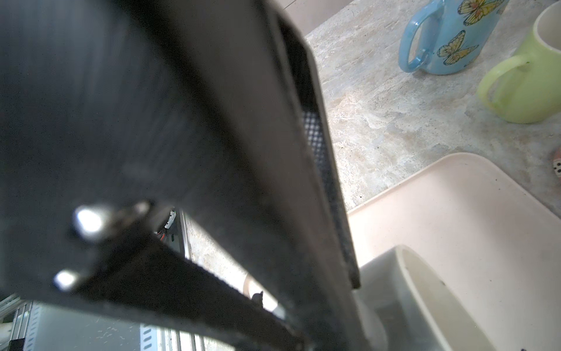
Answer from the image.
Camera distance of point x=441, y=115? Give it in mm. 304 mm
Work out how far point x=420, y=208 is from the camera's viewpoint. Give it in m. 0.269 m
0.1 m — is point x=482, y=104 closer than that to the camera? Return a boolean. false
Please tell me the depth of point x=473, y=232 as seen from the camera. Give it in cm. 24.1 cm
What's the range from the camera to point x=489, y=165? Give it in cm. 25.0 cm
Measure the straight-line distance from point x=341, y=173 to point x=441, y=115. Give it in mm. 169 mm
